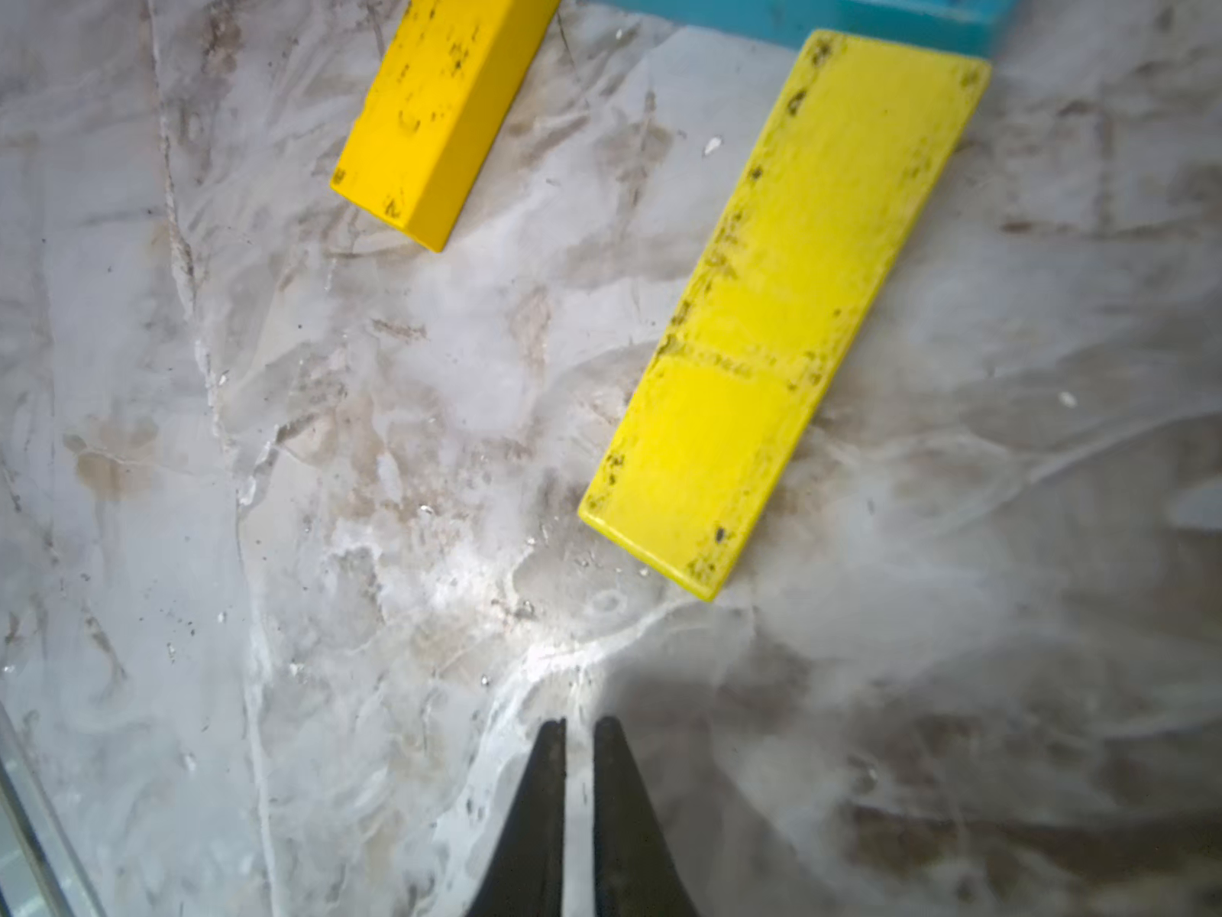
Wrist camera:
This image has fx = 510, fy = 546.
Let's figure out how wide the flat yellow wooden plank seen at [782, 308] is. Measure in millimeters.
28 mm
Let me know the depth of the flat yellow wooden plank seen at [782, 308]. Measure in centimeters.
8.5 cm
